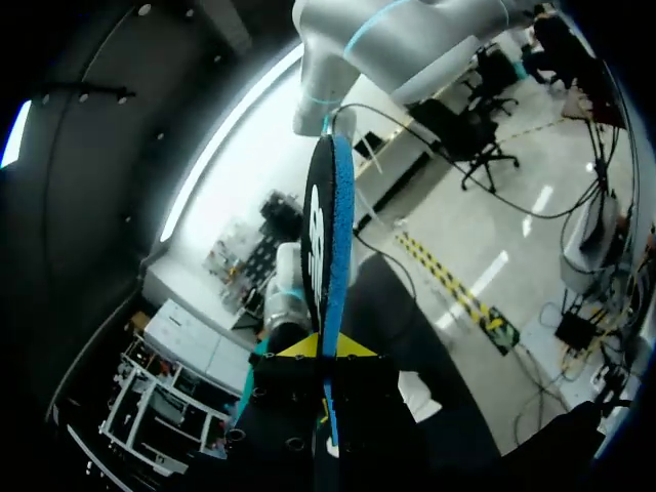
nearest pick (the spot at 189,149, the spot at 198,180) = the spot at 189,149
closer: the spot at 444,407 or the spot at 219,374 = the spot at 444,407
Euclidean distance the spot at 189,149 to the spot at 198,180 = 2 ft
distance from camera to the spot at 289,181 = 10 ft
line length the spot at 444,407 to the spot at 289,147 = 10 ft
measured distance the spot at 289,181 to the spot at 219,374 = 10 ft
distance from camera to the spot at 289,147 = 9 ft
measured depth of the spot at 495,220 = 4 ft
